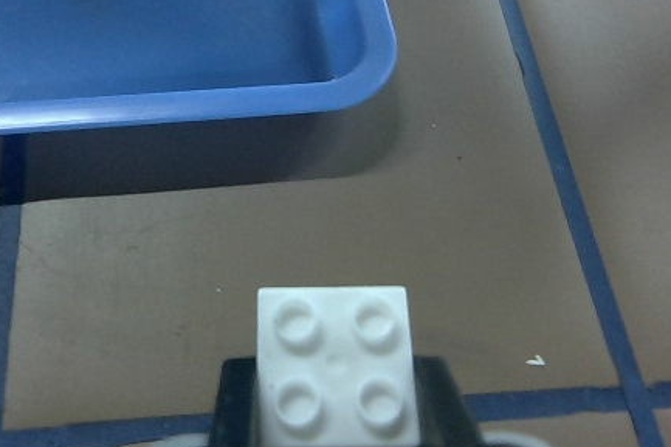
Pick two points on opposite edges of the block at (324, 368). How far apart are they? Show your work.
Physical size ≈ 3.1 cm
Edge pixels: (258, 370), (411, 366)
Size in the image = √((411 - 258)² + (370 - 366)²) = 153 px
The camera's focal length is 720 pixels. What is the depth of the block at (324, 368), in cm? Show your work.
Depth = focal length × physical size / size in the image = 720 × 3.1 / 153 = 14.6 cm
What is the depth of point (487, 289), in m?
0.29
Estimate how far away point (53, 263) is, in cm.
27.9
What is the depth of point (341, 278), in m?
0.29
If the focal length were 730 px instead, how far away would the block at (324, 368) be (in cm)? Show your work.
Depth = focal length × physical size / size in the image = 730 × 3.1 / 153 = 14.8 cm
